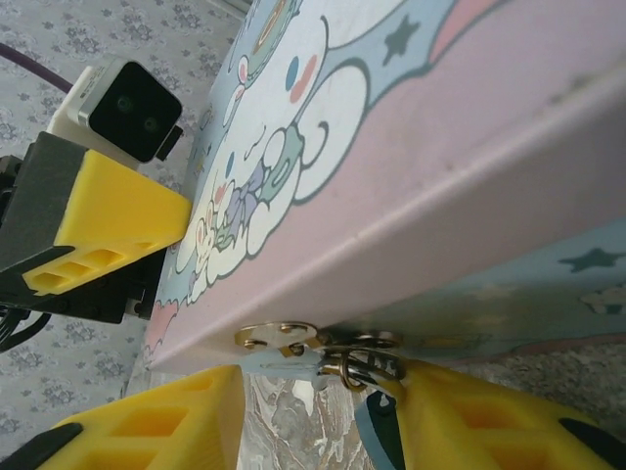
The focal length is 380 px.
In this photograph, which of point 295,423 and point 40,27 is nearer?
point 295,423

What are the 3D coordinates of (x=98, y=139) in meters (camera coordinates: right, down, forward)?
(-0.110, -0.049, 0.194)

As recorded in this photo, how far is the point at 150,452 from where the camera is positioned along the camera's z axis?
59 millimetres

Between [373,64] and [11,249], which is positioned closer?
[373,64]

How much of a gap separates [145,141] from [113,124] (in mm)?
19

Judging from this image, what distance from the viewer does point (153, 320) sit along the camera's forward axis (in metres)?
0.134

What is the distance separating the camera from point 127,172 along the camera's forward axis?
129mm

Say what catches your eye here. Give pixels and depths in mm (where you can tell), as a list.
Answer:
- tiny blue padlock (377,437)
- brass hasp (279,338): 70 mm

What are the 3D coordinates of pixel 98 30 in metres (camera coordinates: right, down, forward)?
(-0.349, -0.331, 0.611)

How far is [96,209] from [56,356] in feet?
2.221

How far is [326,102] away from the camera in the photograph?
57 mm

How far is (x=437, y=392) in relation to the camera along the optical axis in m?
0.073

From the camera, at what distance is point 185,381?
0.263 ft

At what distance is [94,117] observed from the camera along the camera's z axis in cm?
18.4

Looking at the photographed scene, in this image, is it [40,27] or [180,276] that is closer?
[180,276]

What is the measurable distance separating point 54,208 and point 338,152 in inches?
4.54

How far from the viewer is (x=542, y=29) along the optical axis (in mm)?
29

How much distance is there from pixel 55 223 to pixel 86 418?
77 mm
